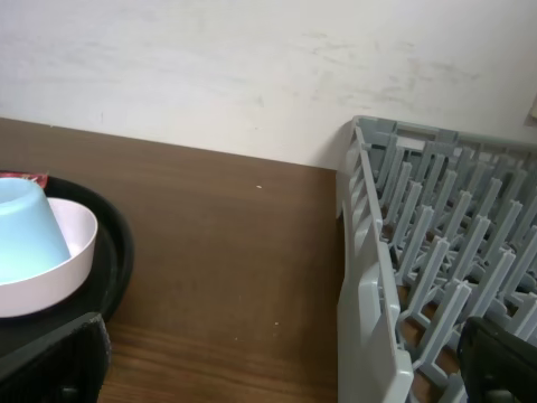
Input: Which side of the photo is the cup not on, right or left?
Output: right
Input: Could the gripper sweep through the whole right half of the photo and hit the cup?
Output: no
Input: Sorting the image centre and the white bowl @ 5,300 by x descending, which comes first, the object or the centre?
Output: the centre
